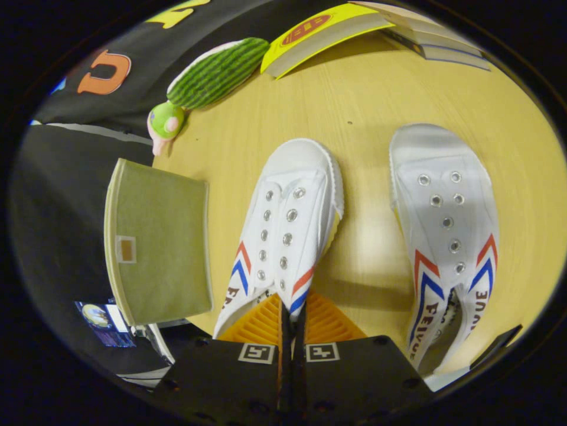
farther from camera: the olive-green fabric storage box located at (160, 242) or the wooden table located at (370, 106)? Reply in plain English.
Comparing the olive-green fabric storage box located at (160, 242) with the wooden table located at (370, 106), the object at greater depth is the olive-green fabric storage box.
Give me the depth of the spot at (386, 159). Reply in plain English.
In this image, the depth of the spot at (386, 159) is roughly 6.5 inches.
From where this photo was taken, how far away is the spot at (168, 196)? Reply in plain English.
As far as I can tell, the spot at (168, 196) is 10.2 inches from the camera.
Camera-to-spot at (385, 220) range? Reply in plain English.
The camera sees the spot at (385, 220) at a depth of 6.1 inches.
closer one? the spot at (248, 87) / the spot at (351, 257)
Reply in plain English.
Of the spot at (248, 87) and the spot at (351, 257), the lower depth value goes to the spot at (351, 257).
i need the depth for the spot at (188, 216)
Reply in plain English.
Seen from the camera, the spot at (188, 216) lies at a depth of 11.4 inches.
does the spot at (381, 231) sit further than 4 inches away from the lens
Yes
